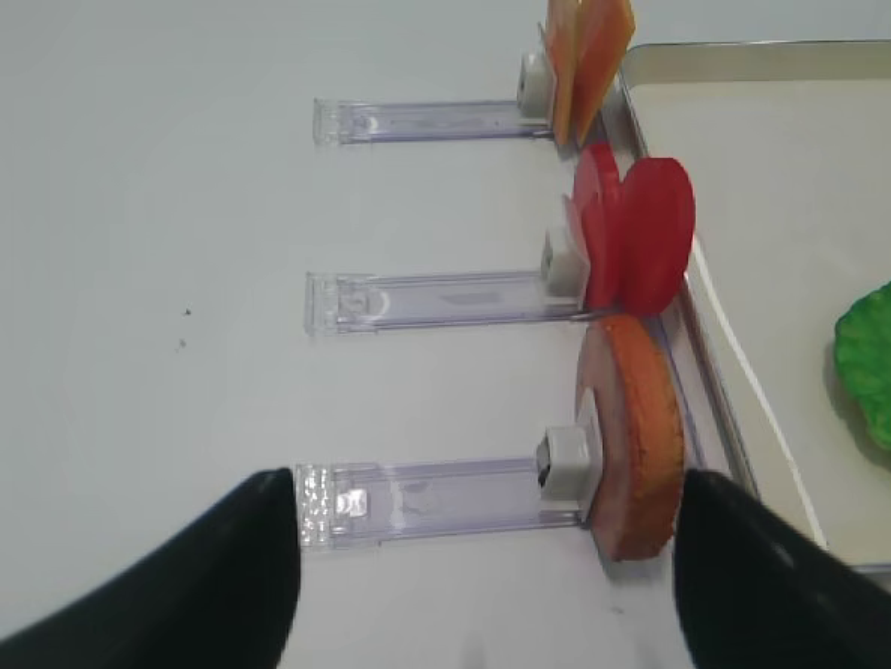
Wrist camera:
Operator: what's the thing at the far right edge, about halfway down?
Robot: It's a green, ruffled piece that looks like toy lettuce.
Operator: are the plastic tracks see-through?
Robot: Yes, the tracks are clear plastic.
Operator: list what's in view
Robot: Three clear plastic dispenser tracks with white pushers, orange-yellow slabs, red discs, a thick brown-orange round piece, a pale tray, a green leafy piece, and two dark gripper fingers.
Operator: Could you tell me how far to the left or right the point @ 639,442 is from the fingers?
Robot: 5.4 cm right
